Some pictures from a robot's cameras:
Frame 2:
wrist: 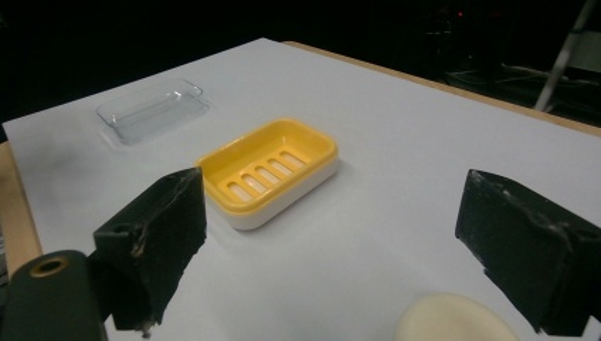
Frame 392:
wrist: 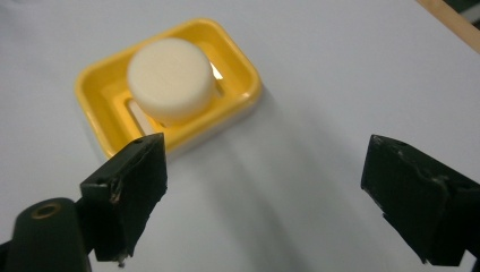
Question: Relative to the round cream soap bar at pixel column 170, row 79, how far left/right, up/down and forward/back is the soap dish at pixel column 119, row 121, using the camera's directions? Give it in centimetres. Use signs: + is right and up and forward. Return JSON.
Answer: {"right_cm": -4.8, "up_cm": -2.9, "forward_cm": 2.2}

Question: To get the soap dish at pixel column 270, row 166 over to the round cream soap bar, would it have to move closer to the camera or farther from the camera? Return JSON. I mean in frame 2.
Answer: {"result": "closer"}

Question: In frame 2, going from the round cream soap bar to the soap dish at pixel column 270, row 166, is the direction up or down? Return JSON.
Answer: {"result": "up"}

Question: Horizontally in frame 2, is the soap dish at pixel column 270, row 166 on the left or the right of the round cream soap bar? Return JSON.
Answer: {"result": "left"}

